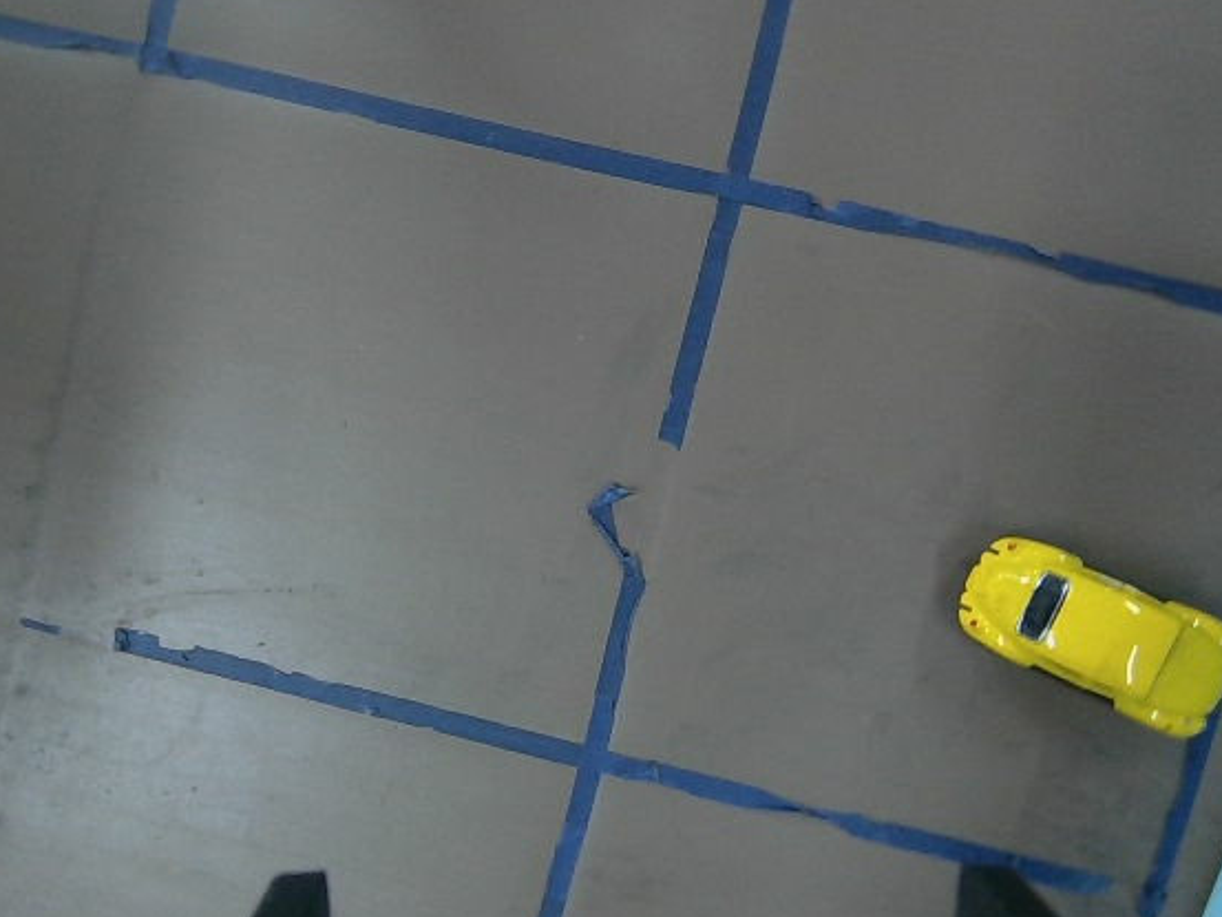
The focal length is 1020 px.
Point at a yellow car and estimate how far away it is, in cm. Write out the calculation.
Pixel: (1046, 610)
Edge pixels: (1074, 681), (1121, 581)
Apparent size = √((1121 − 1074)² + (681 − 581)²) = 110 px
Actual size ≈ 4.2 cm
Depth = focal length × actual size / apparent size = 1020 × 4.2 / 110 = 38.9 cm
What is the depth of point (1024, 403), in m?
0.408
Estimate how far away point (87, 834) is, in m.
0.443
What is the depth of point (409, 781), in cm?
43.3
